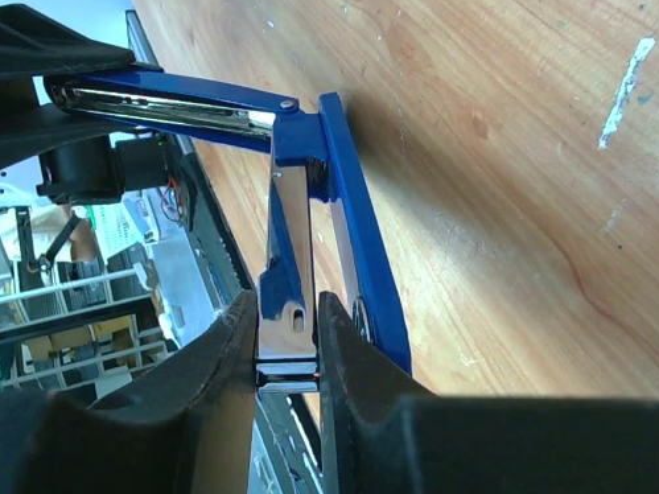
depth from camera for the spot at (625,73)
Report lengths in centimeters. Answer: 11.8 centimeters
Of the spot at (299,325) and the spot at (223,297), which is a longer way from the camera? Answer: the spot at (223,297)
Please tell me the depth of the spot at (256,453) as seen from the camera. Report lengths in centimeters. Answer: 54.2 centimeters
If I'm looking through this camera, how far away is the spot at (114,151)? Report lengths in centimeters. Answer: 59.1 centimeters
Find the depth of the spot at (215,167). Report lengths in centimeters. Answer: 47.1 centimeters
